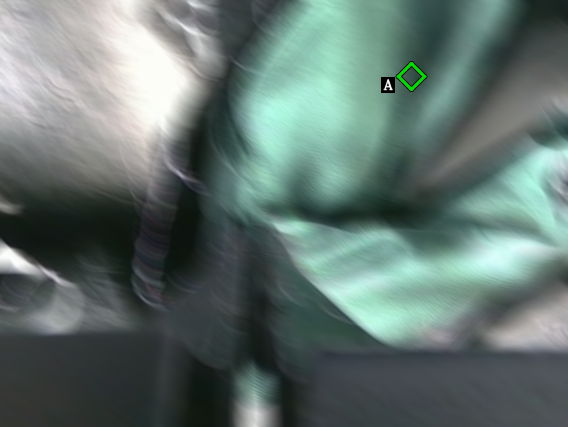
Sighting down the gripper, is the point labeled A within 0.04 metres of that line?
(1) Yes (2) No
(2)
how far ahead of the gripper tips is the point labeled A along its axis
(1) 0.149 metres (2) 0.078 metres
(2)
